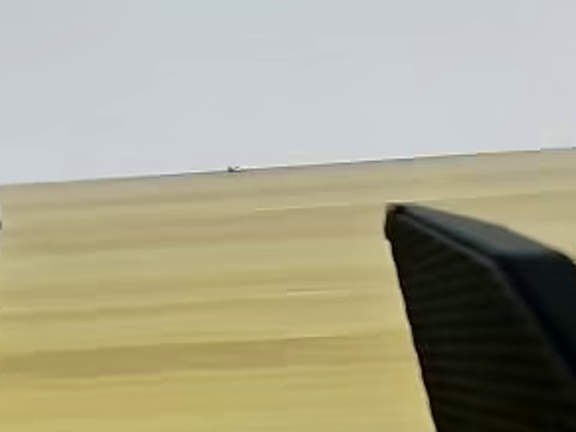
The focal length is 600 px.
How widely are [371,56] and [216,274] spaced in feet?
1.336

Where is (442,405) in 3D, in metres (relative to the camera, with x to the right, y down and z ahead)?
(0.020, 0.026, 0.092)

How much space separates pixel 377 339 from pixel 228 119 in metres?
0.441

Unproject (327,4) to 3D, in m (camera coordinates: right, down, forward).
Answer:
(0.047, -0.252, 0.715)

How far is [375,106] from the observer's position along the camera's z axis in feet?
2.521

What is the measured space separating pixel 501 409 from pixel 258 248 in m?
0.433

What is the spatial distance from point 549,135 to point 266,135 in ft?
1.160

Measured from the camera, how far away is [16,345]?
34.9 centimetres

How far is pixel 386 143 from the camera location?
0.796m

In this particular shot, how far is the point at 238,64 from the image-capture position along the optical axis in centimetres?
72.3

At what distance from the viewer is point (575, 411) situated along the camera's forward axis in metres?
0.062

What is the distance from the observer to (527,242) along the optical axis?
80 millimetres

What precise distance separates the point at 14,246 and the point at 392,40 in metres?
0.499

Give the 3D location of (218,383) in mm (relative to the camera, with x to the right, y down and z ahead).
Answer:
(-37, 86, 320)

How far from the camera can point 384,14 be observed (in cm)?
73.1

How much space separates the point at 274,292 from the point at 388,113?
41.4 centimetres

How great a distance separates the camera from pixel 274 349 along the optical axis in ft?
1.157

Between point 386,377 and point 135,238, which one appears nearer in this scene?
point 386,377

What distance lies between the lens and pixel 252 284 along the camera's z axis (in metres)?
0.438
